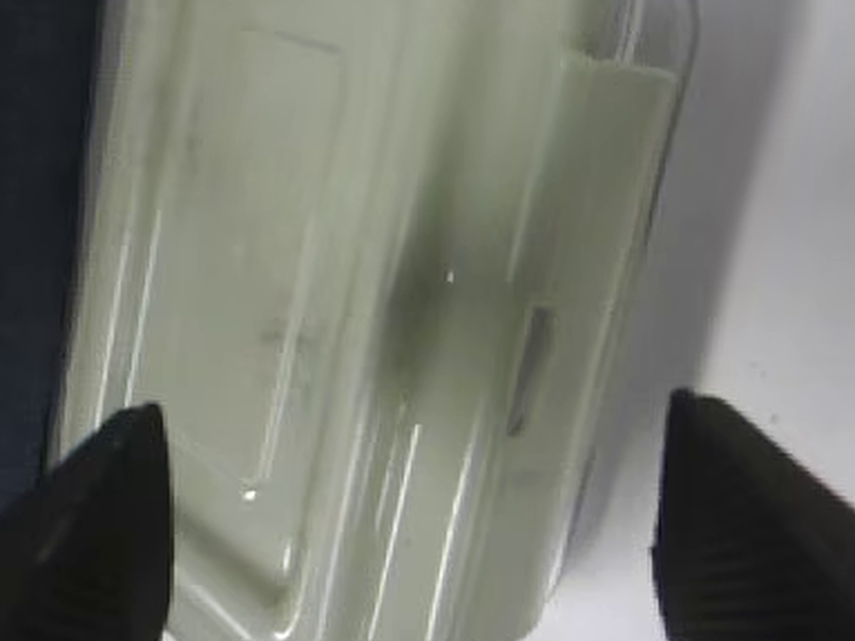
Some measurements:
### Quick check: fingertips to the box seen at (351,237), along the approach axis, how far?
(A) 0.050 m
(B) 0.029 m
(A)

